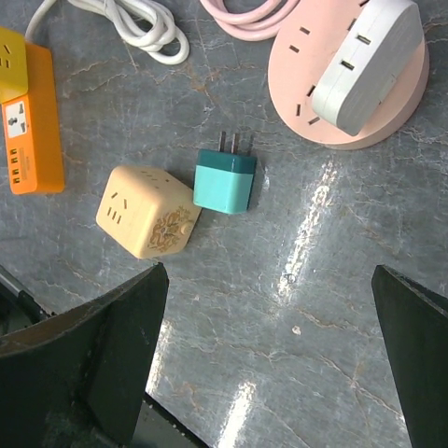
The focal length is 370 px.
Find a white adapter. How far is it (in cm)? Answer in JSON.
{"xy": [383, 39], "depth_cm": 16.2}
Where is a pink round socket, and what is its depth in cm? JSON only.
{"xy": [312, 33], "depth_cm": 23.3}
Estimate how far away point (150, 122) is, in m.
0.339
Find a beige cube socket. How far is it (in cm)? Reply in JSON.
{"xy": [148, 212], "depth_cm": 27.0}
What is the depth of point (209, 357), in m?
0.327
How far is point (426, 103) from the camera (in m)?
0.233
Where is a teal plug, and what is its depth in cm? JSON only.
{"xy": [223, 173], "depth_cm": 27.4}
